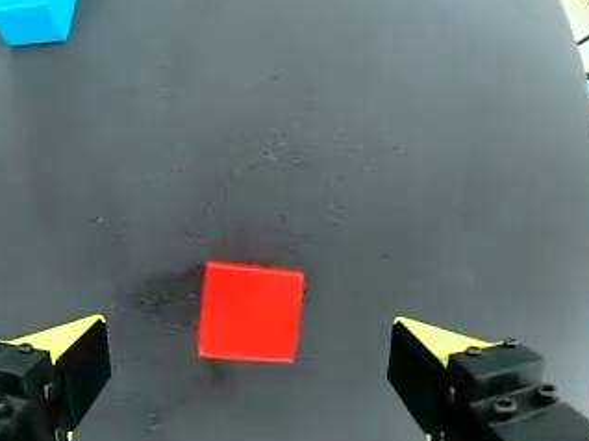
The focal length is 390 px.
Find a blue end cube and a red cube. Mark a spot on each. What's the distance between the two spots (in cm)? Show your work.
Blue end cube: pixel (30, 4), depth: about 12.5 cm
Red cube: pixel (252, 302), depth: about 11.7 cm
Difference in the image plane: about 13.8 cm
Depth difference = 12.5 - 11.7 = 0.8 cm
Total distance = sqrt(difference in the image plane^2 + depth difference^2) = sqrt(13.8^2 + 0.8^2) = 13.8 cm
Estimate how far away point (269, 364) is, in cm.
14.2
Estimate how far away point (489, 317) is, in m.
0.158
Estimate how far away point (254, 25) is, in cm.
16.9
